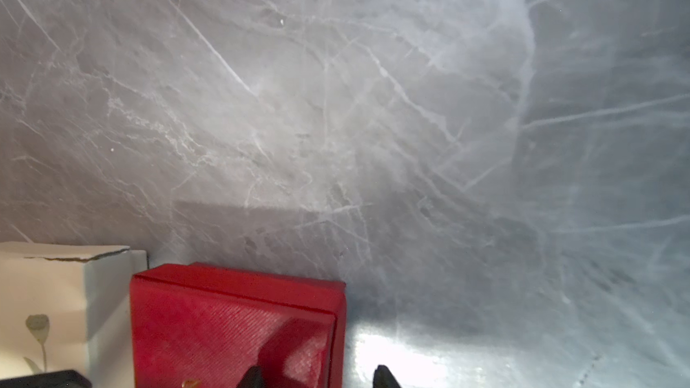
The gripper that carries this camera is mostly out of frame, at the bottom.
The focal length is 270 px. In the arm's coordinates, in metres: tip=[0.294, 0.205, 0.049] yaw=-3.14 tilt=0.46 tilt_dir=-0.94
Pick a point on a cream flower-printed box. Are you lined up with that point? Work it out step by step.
Cream flower-printed box: pixel (45, 294)
Going straight down, the gripper lands at: (320, 381)
Error right in the image ≈ -0.134 m
Error up in the image ≈ 0.016 m
Image right, in the arm's axes = (cos(yaw), sin(yaw)) = (cos(-3.14), sin(-3.14)) = (-1.000, -0.002)
Image up, in the arm's axes = (-sin(yaw), cos(yaw)) = (0.002, -1.000)
Move = error right × image right + error up × image up = -0.134 × (-1.000, -0.002) + 0.016 × (0.002, -1.000) = (0.134, -0.016) m
New position = tip + move = (0.294, 0.205) + (0.134, -0.016) = (0.428, 0.189) m
Distance to move = √(0.134² + (-0.016)²) = 0.135 m
Lined up (within 0.02 m)? 0.135 ≥ 0.02, so no
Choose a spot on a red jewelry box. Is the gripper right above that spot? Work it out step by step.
Red jewelry box: pixel (217, 321)
Going straight down, the gripper lands at: (320, 381)
Error right in the image ≈ -0.038 m
Error up in the image ≈ 0.017 m
Image right, in the arm's axes = (cos(yaw), sin(yaw)) = (cos(-3.14), sin(-3.14)) = (-1.000, -0.002)
Image up, in the arm's axes = (-sin(yaw), cos(yaw)) = (0.002, -1.000)
Move = error right × image right + error up × image up = -0.038 × (-1.000, -0.002) + 0.017 × (0.002, -1.000) = (0.038, -0.017) m
New position = tip + move = (0.294, 0.205) + (0.038, -0.017) = (0.332, 0.188) m
Distance to move = √(0.038² + (-0.017)²) = 0.042 m
Lined up (within 0.02 m)? 0.042 ≥ 0.02, so no
